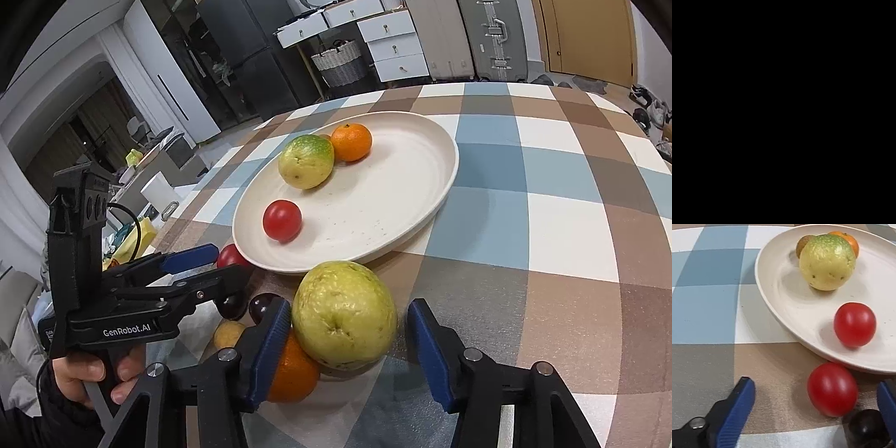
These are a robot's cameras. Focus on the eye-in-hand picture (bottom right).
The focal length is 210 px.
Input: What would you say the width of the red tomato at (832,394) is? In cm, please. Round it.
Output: 3
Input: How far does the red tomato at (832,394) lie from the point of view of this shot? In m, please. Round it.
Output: 0.11
